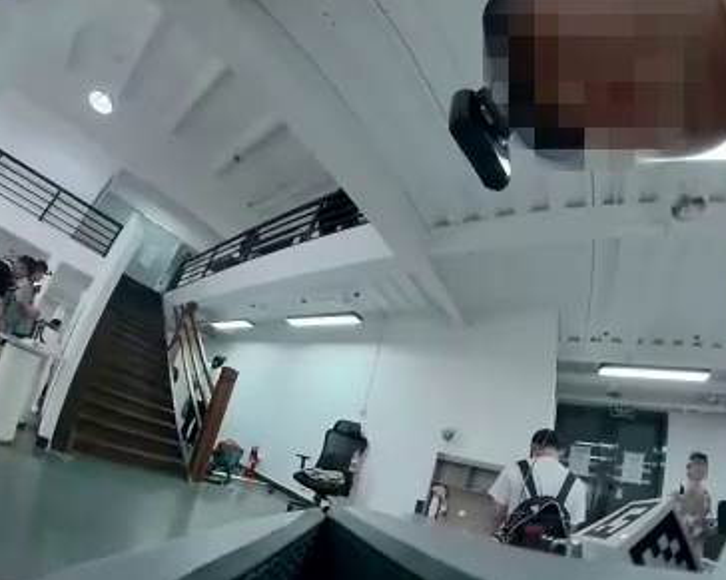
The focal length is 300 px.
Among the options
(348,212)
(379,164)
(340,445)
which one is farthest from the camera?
(348,212)

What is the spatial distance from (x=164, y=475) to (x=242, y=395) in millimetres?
2406

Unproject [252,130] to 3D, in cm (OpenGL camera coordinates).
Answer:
(-216.0, 336.2, -583.7)

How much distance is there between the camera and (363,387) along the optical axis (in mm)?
3565

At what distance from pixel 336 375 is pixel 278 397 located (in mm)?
1067

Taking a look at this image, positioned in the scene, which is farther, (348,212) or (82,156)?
(82,156)

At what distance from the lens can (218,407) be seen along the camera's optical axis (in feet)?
9.15

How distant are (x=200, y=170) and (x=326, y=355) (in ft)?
19.80

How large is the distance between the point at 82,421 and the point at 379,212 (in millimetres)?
3225

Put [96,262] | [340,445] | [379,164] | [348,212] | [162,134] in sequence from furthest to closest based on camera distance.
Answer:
[162,134], [96,262], [348,212], [340,445], [379,164]

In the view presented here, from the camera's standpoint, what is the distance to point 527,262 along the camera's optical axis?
2.53 m

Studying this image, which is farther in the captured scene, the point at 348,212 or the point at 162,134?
the point at 162,134

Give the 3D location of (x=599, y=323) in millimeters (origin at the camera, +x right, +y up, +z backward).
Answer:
(2559, -243, -2865)

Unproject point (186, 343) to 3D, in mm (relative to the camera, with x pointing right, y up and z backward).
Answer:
(-2712, -738, -4114)

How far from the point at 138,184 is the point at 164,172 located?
756mm

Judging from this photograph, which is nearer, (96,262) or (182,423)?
(182,423)

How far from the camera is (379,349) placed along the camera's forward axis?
376.9 cm

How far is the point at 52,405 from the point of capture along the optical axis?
1574 millimetres

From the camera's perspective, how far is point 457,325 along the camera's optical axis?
3.41 m

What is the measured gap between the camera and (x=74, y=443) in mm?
1685

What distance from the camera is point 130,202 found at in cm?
679.8

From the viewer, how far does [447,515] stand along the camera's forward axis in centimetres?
221.3

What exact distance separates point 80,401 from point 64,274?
489.3 centimetres
